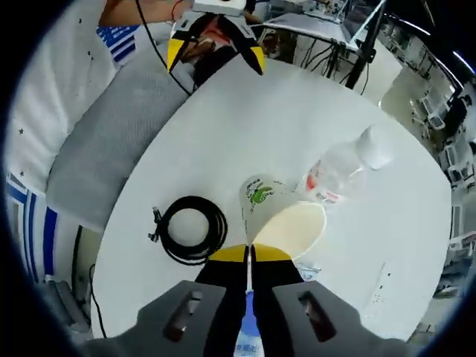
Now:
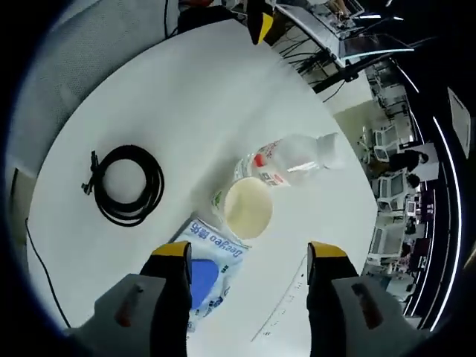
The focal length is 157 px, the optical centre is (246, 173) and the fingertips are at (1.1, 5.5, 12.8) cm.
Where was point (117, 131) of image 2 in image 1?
[173, 186]
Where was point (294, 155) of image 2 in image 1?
[343, 166]
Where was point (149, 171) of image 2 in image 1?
[210, 214]
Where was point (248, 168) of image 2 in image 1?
[304, 192]
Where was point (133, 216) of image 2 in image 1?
[201, 255]
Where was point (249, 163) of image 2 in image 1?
[303, 186]
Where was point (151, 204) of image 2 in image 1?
[217, 242]
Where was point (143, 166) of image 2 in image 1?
[204, 211]
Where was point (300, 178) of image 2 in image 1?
[353, 187]
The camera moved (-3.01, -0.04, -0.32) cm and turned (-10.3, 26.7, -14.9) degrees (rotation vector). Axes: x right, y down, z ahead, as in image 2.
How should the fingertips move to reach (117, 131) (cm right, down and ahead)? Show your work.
In image 1: (173, 186)
Lens distortion: too large to triangulate
Depth by eye: about 17.3 cm
Right of the camera: about -19.6 cm
Down from the camera: about -6.4 cm
From the fingertips = (right, down, depth) - fingertips = (-19.6, -6.4, 17.3) - (1.1, 5.5, 12.8) = (-20.7, -11.9, 4.5) cm
Between the fingers? no
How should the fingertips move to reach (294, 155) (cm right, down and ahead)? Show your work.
In image 1: (343, 166)
Lens distortion: too large to triangulate
Depth by eye: about 15.3 cm
Right of the camera = (x - centre x) * depth / focal length = (294 - 246) * 15.3 / 157 = 4.7 cm
Down from the camera = (y - centre y) * depth / focal length = (155 - 173) * 15.3 / 157 = -1.8 cm
From the fingertips = (right, down, depth) - fingertips = (4.7, -1.8, 15.3) - (1.1, 5.5, 12.8) = (3.6, -7.3, 2.5) cm
Between the fingers? no
